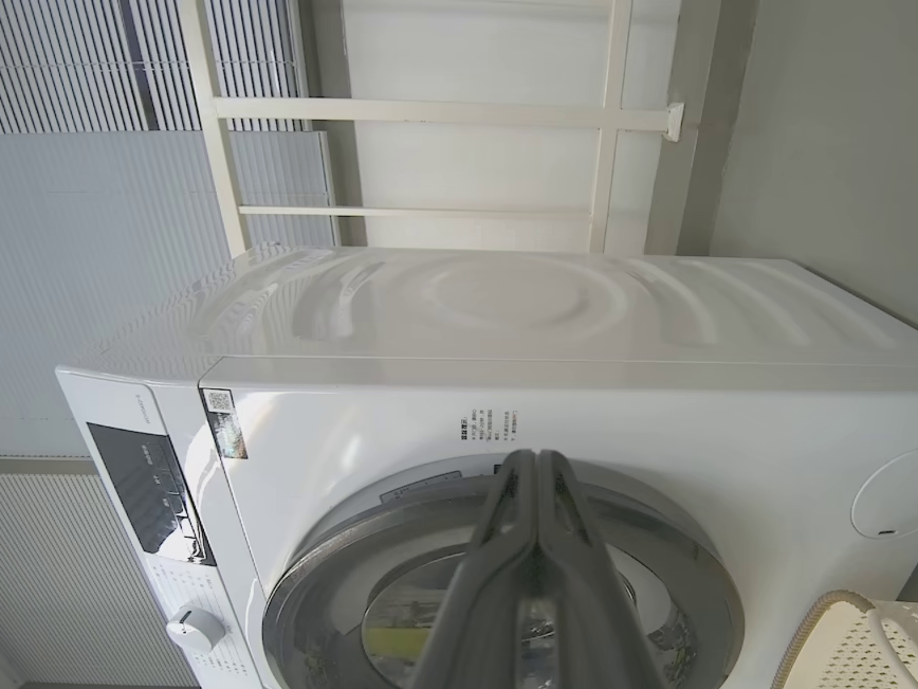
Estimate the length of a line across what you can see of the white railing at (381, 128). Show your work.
Actual size ≈ 84.8 cm
Edges: (202, 128), (680, 128)
Size in the image = 680 − 202 = 478 px
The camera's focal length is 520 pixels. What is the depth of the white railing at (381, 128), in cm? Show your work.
Depth = focal length × actual size ÷ size in the image = 520 × 84.8 ÷ 478 = 92.3 cm
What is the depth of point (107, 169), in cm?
96.3
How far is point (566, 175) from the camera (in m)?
1.035
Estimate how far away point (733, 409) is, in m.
0.387
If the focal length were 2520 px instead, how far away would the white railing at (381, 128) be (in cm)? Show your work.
Depth = focal length × actual size ÷ size in the image = 2520 × 84.8 ÷ 478 = 447.1 cm
